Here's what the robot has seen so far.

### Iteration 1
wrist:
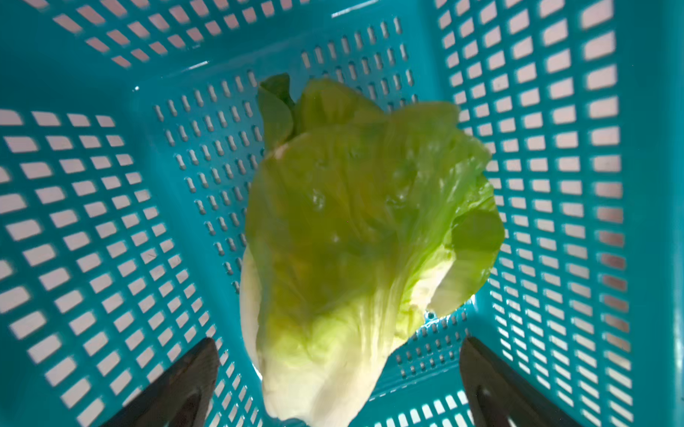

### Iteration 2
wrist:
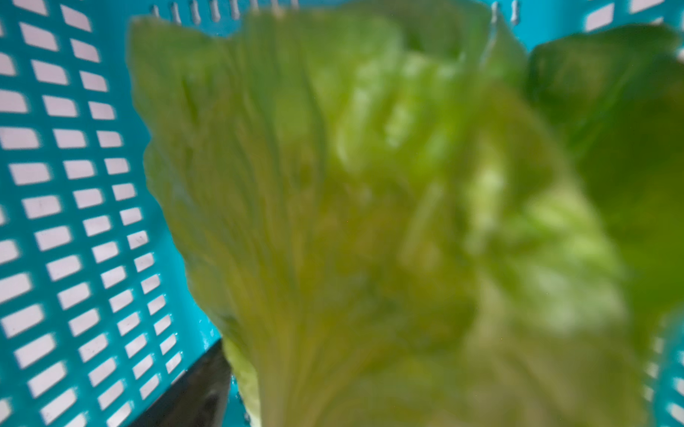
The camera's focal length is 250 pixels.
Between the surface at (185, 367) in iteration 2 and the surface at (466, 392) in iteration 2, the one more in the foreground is the surface at (466, 392) in iteration 2.
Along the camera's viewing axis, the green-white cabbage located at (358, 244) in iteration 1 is nine centimetres out.
